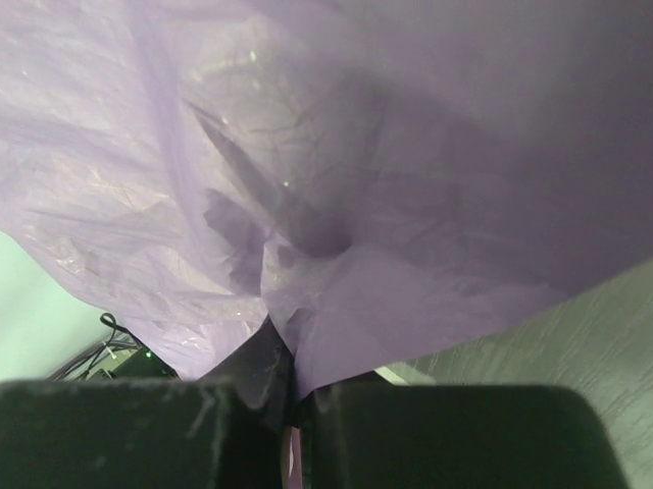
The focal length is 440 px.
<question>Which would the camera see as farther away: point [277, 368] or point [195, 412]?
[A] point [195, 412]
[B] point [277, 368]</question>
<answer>B</answer>
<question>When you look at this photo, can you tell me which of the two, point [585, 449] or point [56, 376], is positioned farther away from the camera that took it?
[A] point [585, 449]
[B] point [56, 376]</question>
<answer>B</answer>
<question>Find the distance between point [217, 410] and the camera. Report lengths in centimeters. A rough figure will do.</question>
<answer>3 centimetres</answer>
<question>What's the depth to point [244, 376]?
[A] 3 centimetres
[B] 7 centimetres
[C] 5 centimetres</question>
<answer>B</answer>
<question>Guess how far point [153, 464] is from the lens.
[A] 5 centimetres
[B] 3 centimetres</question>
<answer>B</answer>
